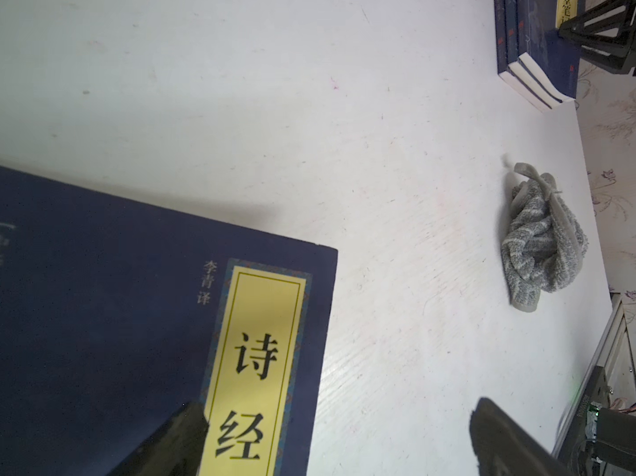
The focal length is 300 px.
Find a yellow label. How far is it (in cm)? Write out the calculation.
Location: (252, 368)
Endpoints: (208, 389), (285, 402)
Apparent span = √((285 - 208)² + (402 - 389)²) = 78 px
Actual span ≈ 3.1 cm
Depth = focal length · actual span / apparent span = 300 · 3.1 / 78 = 11.9 cm
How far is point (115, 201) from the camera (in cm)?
10.8
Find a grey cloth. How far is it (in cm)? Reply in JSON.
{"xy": [545, 245], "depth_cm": 29.8}
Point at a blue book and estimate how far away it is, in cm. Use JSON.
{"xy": [98, 306], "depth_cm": 10.3}
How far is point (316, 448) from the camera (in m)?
0.165
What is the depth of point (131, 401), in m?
0.106
